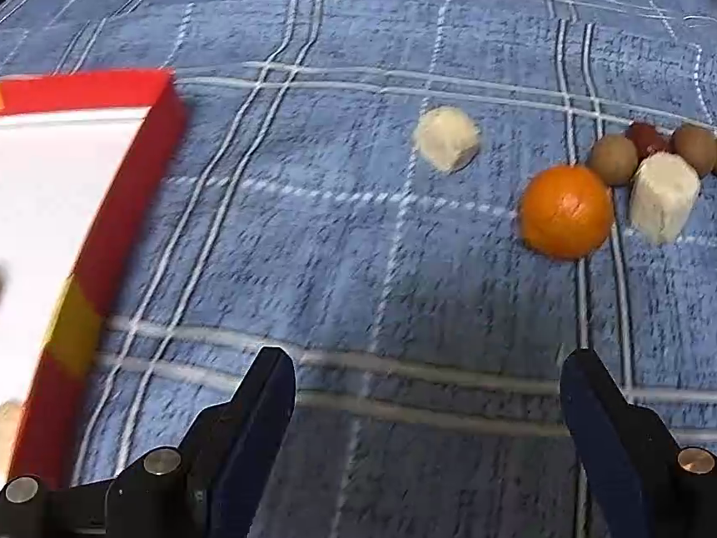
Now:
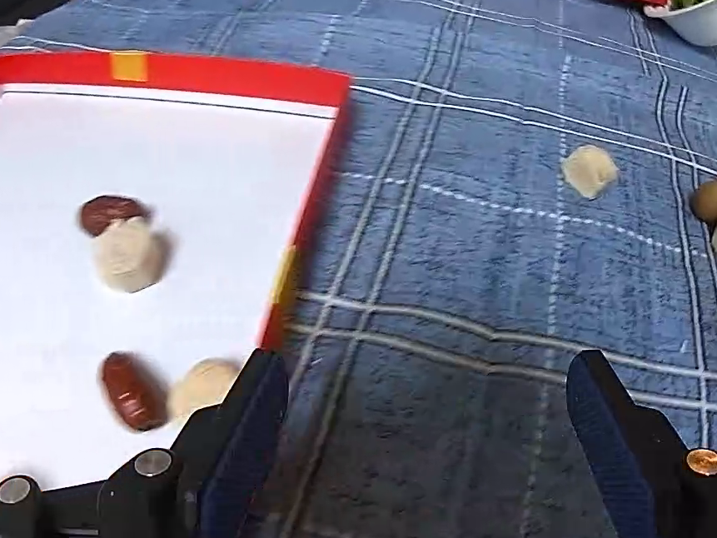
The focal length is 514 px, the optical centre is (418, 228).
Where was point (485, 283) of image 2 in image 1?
[298, 293]
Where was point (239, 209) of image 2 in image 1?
[62, 234]
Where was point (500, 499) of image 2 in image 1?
out of view
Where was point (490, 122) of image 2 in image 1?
[340, 96]
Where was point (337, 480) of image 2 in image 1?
hidden
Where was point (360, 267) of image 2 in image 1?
[170, 285]
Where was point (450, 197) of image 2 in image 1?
[275, 191]
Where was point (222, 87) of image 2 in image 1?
[65, 104]
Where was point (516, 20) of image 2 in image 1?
out of view
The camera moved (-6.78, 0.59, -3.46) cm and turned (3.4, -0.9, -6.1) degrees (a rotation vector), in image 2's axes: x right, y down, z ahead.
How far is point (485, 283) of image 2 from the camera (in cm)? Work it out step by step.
Match in image 1: (298, 293)
Lens distortion: small
Without the rotation = (298, 293) rotated by (-3.4, 0.9, 6.1) degrees = (298, 311)
Shift in x = 298 - 485 = -187 px
Pixels from centre = 298 - 418 = -120 px
Depth = (focal length * move right - pixels from centre * move ahead) / shift = (514 * (-6.78) - (-120) * (-3.46)) / (-187) = (-3484.92 - 415.2) / (-187) = -3900.12 / (-187) = 20.9 cm
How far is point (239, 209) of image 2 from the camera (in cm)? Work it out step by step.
Match in image 1: (62, 234)
Lens distortion: too large to triangulate
Estimated depth ~ 21.3 cm
